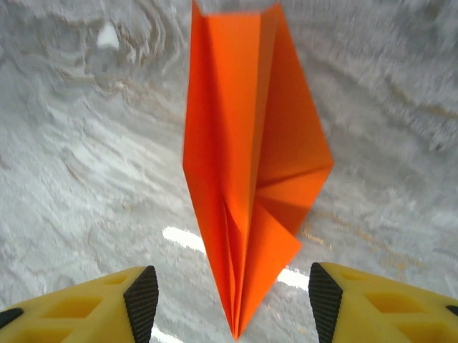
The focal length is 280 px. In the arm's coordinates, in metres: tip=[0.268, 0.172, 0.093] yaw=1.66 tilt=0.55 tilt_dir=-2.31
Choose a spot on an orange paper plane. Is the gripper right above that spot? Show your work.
Orange paper plane: pixel (236, 176)
Spot straight below the gripper: (276, 231)
Error right in the image ~ -0.016 m
Error up in the image ~ 0.031 m
Image right, in the arm's axes = (cos(yaw), sin(yaw)) = (cos(1.66), sin(1.66)) = (-0.089, 0.996)
Image up, in the arm's axes = (-sin(yaw), cos(yaw)) = (-0.996, -0.089)
Move = error right * image right + error up * image up = -0.016 * (-0.089, 0.996) + 0.031 * (-0.996, -0.089) = (-0.029, -0.019) m
Goal = tip + move = (0.268, 0.172) + (-0.029, -0.019) = (0.239, 0.153) m
Distance to move = sqrt((-0.029)**2 + (-0.019)**2) = 0.035 m
Lined up (within 0.02 m)? 0.035 >= 0.02, so no
